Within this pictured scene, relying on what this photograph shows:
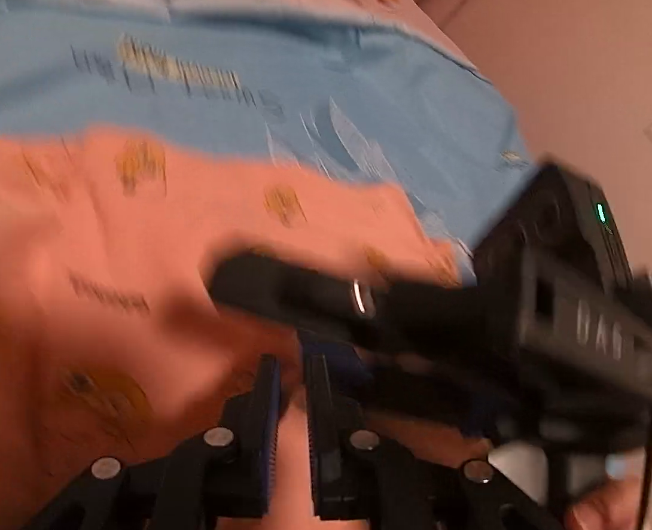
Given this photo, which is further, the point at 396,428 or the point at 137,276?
the point at 396,428

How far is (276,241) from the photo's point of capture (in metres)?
0.190

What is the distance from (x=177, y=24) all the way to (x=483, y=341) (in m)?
0.330

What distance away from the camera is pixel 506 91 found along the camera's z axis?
111.7cm

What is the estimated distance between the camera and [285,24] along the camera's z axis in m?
0.325

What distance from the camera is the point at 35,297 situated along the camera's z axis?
108mm

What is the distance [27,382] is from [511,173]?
665 mm

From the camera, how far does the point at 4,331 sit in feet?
0.299

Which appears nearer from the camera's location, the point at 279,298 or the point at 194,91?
the point at 279,298

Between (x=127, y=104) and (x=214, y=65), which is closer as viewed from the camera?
(x=127, y=104)

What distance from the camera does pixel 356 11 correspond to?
1.172 ft

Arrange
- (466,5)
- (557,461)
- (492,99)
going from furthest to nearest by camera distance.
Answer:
(466,5) → (492,99) → (557,461)

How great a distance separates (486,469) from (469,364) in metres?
0.024

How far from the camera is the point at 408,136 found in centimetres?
39.6

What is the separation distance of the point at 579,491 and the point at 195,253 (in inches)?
7.32

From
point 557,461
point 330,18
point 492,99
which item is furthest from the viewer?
point 492,99

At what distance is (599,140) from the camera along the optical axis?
2.872 ft

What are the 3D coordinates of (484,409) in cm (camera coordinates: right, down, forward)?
(6.4, 5.6, 12.9)

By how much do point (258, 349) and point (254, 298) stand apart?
76 millimetres

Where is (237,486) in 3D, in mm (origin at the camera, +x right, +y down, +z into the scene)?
(-17, 45, 63)

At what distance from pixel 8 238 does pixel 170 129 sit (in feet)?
0.385

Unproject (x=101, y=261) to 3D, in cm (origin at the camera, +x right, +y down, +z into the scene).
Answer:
(-9.3, -0.2, 13.3)

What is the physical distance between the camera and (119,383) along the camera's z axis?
11.3 cm
